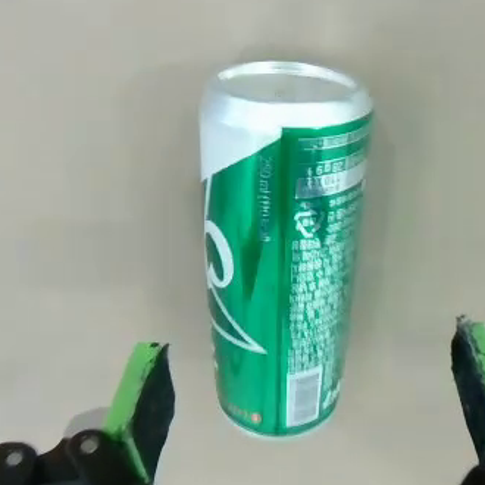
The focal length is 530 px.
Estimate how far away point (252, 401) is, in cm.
18.7
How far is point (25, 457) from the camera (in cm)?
9.5
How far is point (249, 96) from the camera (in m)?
0.145
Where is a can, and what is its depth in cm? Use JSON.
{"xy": [284, 124], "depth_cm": 14.1}
